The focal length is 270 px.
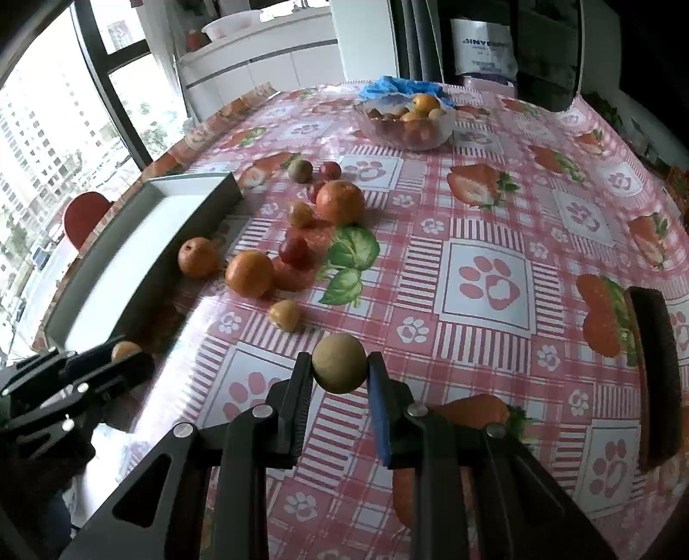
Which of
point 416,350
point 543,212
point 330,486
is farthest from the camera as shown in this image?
point 543,212

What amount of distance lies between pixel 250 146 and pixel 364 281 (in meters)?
0.330

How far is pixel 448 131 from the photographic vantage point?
0.815 feet

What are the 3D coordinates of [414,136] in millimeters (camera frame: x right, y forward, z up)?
(85, 247, 174)

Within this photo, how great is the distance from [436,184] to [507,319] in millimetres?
152

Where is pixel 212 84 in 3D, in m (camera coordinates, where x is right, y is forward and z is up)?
(-0.806, 1.158, 1.357)

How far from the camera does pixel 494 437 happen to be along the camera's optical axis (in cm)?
6.5

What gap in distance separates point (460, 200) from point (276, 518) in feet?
0.930

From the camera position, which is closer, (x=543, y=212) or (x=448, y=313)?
(x=448, y=313)

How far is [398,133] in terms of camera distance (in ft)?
0.811

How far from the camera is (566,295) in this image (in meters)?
0.147

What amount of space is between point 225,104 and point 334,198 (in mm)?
1786

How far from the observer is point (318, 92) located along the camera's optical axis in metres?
0.491

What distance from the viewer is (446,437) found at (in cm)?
6.7

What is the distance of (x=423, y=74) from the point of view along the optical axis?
850 mm

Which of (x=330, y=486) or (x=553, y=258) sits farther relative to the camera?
(x=553, y=258)

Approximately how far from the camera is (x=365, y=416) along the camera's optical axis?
0.138 metres
